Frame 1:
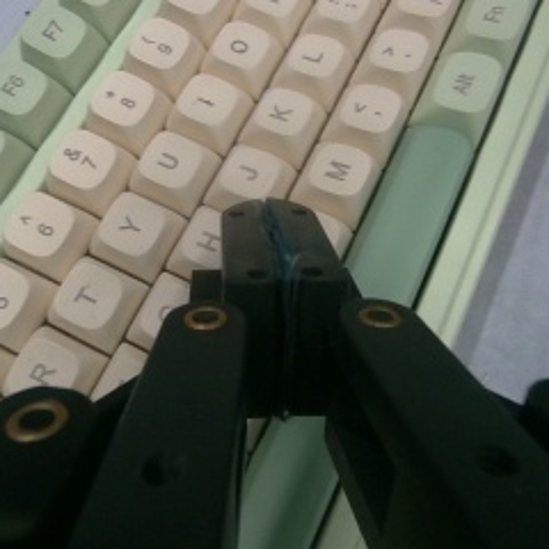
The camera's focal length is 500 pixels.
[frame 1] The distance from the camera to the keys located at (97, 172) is 119 mm.
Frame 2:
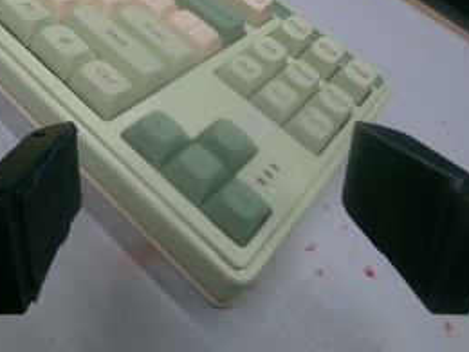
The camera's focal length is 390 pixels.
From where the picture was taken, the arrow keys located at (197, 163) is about 134 mm away.
